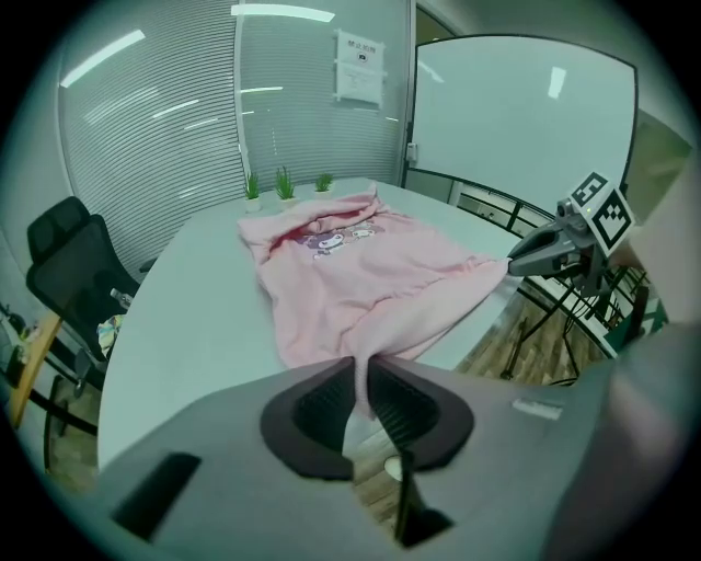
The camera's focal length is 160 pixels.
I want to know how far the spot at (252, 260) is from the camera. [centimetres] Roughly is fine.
28 centimetres.
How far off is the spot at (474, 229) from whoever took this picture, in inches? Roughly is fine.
16 inches.
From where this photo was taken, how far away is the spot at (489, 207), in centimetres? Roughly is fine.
178 centimetres.
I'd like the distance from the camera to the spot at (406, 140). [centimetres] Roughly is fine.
90 centimetres.
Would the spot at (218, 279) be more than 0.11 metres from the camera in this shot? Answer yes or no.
Yes.
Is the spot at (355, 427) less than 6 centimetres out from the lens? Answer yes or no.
No.
